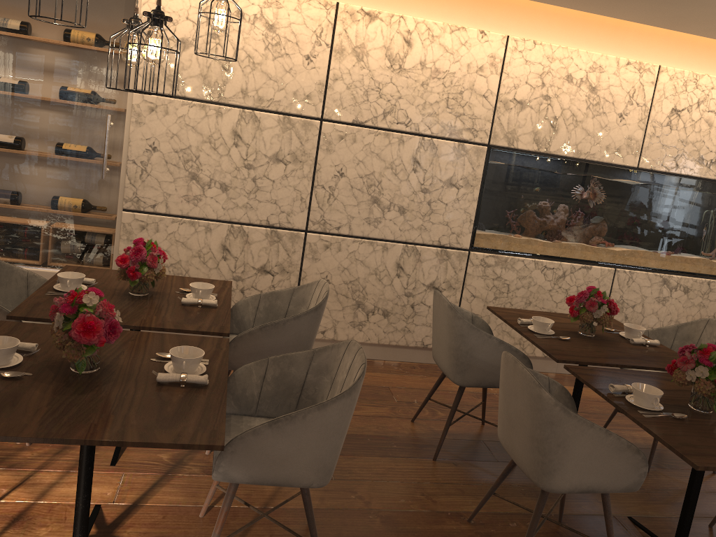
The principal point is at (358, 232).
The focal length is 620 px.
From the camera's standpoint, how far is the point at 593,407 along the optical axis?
14.4ft

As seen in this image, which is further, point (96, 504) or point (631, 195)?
point (631, 195)

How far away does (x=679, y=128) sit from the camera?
480 cm

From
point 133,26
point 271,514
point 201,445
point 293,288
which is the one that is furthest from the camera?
point 293,288

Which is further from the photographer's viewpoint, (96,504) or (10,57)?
(10,57)

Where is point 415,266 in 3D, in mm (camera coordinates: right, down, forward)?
(429, 250, 4602)

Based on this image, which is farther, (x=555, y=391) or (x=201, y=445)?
(x=555, y=391)

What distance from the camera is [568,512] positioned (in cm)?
302

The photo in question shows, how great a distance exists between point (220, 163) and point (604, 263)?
120 inches

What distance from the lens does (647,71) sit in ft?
15.3

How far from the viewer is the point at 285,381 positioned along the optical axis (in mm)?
2524

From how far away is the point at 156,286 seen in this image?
3.24 meters

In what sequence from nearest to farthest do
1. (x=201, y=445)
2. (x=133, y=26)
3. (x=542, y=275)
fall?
(x=201, y=445), (x=133, y=26), (x=542, y=275)

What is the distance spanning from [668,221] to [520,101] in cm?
162

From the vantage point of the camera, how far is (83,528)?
7.17 ft

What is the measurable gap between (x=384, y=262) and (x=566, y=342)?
1.57 meters

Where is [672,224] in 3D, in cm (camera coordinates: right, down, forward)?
(252, -7, 496)

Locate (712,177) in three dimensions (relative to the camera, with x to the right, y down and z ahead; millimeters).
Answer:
(2822, -440, 4932)

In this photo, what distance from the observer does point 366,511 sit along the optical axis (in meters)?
2.78

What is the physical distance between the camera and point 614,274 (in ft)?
16.2

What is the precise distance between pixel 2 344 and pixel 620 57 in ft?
14.3

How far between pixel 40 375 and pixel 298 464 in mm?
901

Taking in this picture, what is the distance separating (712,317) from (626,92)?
2.06m
